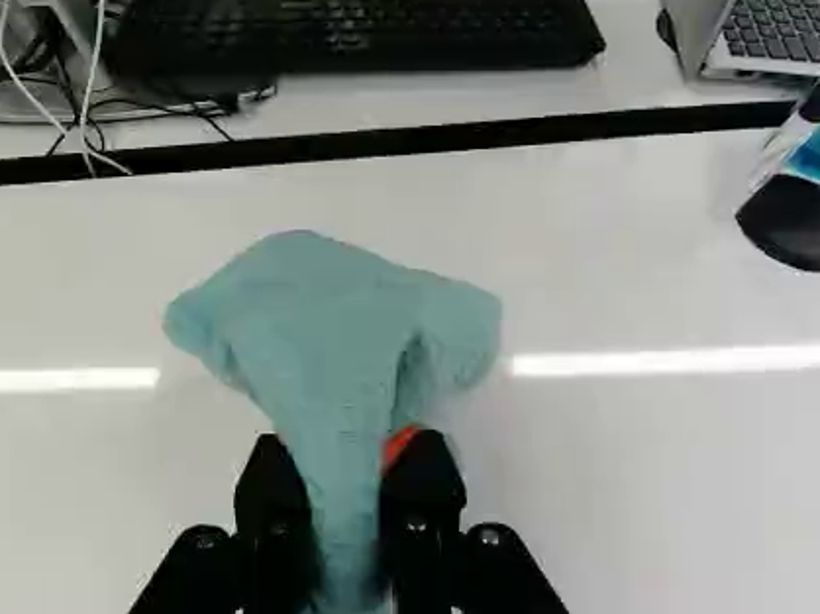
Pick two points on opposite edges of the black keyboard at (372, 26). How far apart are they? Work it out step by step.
Real size ≈ 43.0 cm
Opposite edges: (118, 31), (592, 22)
Size in pixels = √((592 - 118)² + (31 - 22)²) = 474 px
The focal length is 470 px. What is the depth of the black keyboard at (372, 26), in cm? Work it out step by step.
Distance from the camera = focal length · real size / size in pixels = 470 · 43.0 / 474 = 42.6 cm
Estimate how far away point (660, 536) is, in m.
0.268
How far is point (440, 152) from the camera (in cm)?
41.5
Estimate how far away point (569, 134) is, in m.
0.409
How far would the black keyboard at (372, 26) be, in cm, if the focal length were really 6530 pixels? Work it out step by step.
Distance from the camera = focal length · real size / size in pixels = 6530 · 43.0 / 474 = 592.4 cm
